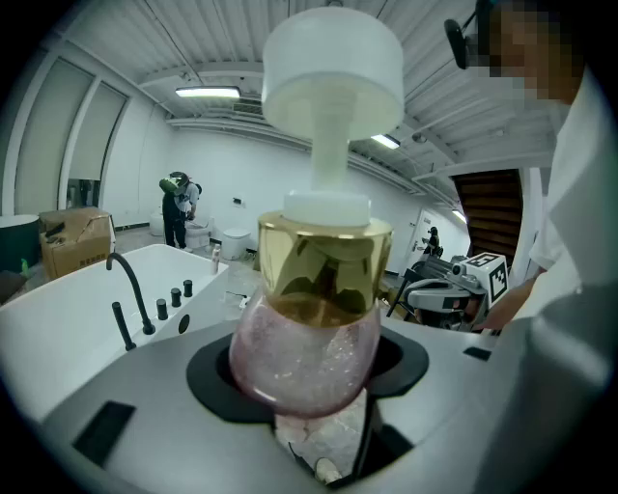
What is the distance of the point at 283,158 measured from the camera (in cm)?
280.4

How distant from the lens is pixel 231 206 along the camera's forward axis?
2.886 m

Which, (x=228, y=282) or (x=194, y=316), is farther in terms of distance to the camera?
(x=228, y=282)

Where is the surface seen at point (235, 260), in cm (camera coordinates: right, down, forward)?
(-136.4, 25.3, 253.3)

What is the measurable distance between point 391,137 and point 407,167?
138.8cm

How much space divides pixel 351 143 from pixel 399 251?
3.020 meters

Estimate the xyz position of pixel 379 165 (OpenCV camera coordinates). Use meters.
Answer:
(1.451, -1.679, 2.622)

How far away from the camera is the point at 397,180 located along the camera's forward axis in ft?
9.199

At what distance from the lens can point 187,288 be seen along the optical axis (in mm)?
602

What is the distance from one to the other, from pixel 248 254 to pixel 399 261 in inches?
156.26

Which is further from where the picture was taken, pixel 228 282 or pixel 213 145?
pixel 213 145

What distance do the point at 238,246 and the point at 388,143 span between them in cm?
298.6

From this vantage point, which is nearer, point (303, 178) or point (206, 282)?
point (206, 282)

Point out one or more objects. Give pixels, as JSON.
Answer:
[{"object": "round pink bottle", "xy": [306, 362]}]

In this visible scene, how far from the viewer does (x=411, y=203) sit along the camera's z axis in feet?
11.227

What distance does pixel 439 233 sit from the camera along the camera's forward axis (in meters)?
3.777

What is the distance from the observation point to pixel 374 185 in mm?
3184

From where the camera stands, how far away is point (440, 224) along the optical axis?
145.81 inches
